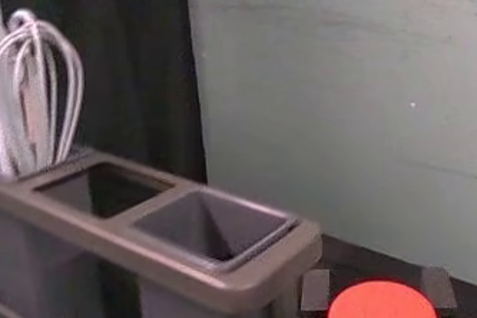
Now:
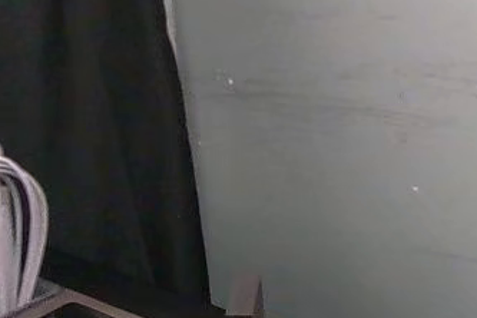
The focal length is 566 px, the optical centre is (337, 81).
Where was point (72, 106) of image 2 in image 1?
[79, 10]
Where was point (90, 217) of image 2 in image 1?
[96, 119]
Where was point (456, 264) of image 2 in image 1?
[446, 177]
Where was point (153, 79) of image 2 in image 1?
out of view
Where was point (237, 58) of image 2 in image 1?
out of view
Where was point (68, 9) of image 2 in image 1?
out of view
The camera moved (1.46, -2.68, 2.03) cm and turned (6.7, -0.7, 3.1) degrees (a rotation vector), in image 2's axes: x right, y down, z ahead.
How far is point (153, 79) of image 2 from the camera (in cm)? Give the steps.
Match in image 1: out of view, so can't triangulate
Estimated depth ~ 93.2 cm
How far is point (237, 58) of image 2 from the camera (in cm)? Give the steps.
Match in image 1: out of view, so can't triangulate
Estimated depth ~ 90.3 cm
